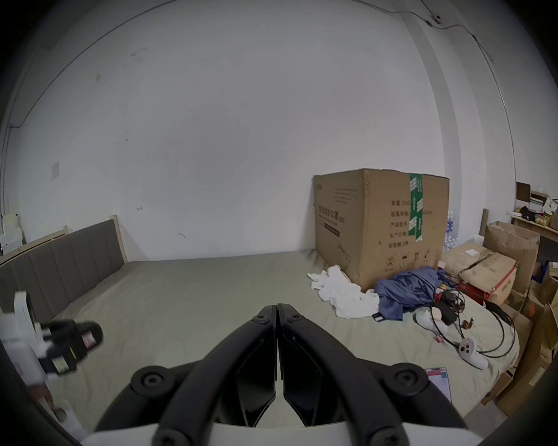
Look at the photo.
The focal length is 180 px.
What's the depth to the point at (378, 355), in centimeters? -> 34.9 centimeters.
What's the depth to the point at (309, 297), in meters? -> 0.670 meters.
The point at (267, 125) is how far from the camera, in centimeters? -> 104.6 centimeters.
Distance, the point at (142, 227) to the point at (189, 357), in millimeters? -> 1097 millimeters.
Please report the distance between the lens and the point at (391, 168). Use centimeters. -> 116.6 centimeters.
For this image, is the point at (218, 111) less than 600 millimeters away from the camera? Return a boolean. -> False
